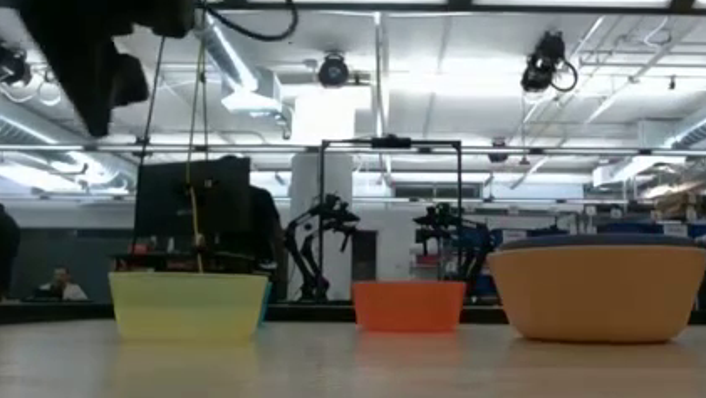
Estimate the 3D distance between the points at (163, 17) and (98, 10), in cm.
6.8
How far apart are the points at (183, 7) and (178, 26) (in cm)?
2.7
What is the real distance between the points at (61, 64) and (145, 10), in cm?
9.1
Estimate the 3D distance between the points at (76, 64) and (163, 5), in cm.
8.8
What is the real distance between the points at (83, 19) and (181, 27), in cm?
8.4
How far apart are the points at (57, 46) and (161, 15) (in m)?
0.09
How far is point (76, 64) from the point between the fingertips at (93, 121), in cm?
3.8
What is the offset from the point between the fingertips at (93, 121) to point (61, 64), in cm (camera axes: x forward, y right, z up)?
-1.9, -1.1, 3.4
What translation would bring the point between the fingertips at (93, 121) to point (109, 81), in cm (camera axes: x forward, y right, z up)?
3.2, -0.5, 3.7
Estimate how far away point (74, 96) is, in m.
0.36
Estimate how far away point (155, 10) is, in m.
0.42
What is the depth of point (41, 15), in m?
0.36
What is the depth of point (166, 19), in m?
0.43
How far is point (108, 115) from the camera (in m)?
0.40
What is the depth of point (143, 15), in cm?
42.6
